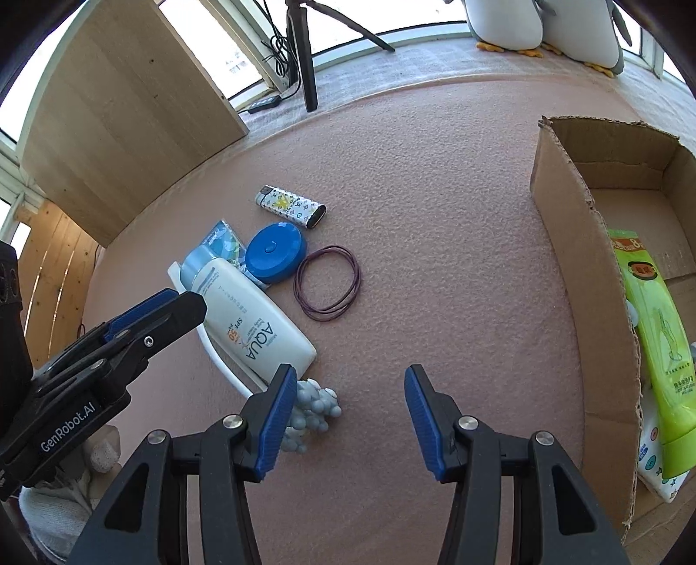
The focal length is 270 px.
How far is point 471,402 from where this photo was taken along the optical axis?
12.7 cm

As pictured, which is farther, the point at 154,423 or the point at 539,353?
the point at 154,423

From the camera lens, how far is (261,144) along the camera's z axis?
287 millimetres

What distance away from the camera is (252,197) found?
251 mm

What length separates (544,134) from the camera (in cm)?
9.1

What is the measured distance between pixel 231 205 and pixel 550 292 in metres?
0.301

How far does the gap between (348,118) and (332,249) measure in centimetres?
17.0

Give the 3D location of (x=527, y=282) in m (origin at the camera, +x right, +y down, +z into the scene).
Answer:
(0.105, -0.012, 0.133)

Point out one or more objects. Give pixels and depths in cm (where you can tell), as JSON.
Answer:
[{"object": "green tube", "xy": [656, 330]}, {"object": "pink mat", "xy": [435, 243], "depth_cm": 16.3}]

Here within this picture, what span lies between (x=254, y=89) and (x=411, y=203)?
0.426 metres

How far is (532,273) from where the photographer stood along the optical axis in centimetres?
13.3

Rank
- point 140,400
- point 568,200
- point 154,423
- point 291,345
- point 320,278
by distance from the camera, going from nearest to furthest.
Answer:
1. point 568,200
2. point 291,345
3. point 320,278
4. point 154,423
5. point 140,400

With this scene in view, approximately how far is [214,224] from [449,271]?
247mm

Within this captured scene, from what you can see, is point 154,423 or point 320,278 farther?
point 154,423

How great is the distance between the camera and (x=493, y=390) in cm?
12.4

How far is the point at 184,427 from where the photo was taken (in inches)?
7.72

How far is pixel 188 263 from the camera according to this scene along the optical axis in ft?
0.646

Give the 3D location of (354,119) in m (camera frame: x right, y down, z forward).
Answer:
(0.005, -0.192, 0.236)
